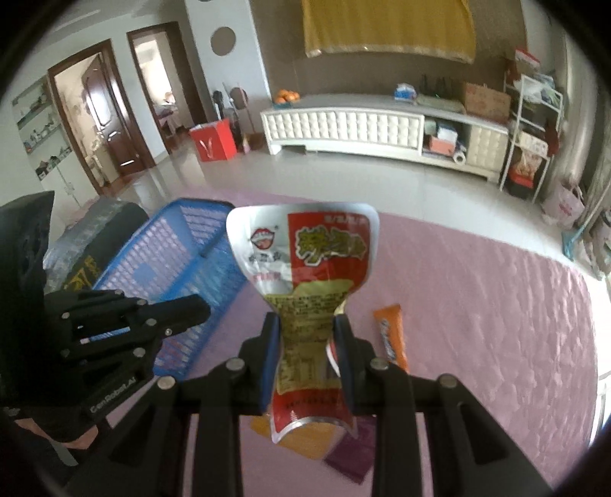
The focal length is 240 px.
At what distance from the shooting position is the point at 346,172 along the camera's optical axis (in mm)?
1403

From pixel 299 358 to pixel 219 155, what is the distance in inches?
85.46

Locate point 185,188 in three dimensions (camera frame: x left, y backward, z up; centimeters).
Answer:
(102.7, -171.8, 60.5)

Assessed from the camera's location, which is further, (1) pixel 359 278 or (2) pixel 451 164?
(2) pixel 451 164

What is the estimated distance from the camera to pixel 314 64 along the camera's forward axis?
1326mm

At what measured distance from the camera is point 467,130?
102.4 centimetres

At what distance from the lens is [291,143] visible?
1.624m

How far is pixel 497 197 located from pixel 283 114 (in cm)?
155.8

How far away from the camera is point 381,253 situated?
37.1 centimetres

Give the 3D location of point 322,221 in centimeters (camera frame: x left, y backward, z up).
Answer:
(-0.9, -12.2, 2.1)

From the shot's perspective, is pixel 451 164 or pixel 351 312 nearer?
pixel 351 312

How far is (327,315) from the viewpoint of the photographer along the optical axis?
0.121 metres

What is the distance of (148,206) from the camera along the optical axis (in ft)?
5.561

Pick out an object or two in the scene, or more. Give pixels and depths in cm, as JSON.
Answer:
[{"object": "pink table cover", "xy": [477, 325], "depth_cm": 25.7}, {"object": "white cabinet", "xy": [344, 125], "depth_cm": 135.5}]

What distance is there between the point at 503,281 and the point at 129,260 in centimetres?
61.9

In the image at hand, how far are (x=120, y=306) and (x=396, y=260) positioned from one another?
0.364m

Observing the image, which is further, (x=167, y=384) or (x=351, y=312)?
(x=351, y=312)

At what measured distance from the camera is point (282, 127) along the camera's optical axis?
5.013 feet
